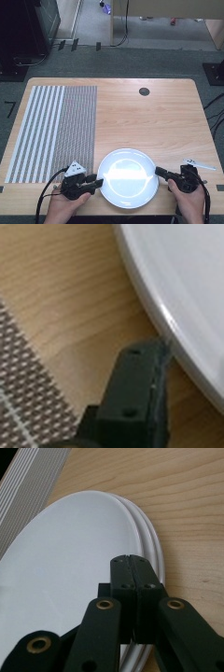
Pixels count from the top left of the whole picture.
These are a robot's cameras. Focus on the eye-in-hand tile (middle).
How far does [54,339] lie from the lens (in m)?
0.13

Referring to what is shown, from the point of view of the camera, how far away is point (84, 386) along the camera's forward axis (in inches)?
5.05

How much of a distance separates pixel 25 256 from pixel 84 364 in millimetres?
36

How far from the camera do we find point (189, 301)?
0.380ft

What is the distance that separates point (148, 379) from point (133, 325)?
59 millimetres

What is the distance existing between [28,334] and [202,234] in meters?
0.06

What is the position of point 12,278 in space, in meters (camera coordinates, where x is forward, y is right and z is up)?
(0.139, -0.026, 0.015)

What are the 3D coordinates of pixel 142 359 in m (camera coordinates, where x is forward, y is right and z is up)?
(0.091, 0.006, -0.004)

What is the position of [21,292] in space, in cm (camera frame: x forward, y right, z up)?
(13.8, -2.4, 1.2)

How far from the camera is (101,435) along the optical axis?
73mm

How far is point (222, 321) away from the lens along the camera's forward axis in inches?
4.76

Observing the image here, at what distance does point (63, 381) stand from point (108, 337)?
0.061ft

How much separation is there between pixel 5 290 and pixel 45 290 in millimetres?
11

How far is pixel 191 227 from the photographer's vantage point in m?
0.14

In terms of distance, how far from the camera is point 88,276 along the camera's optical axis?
145 millimetres

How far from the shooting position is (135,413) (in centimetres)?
7.4

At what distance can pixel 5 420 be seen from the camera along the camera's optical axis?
119mm
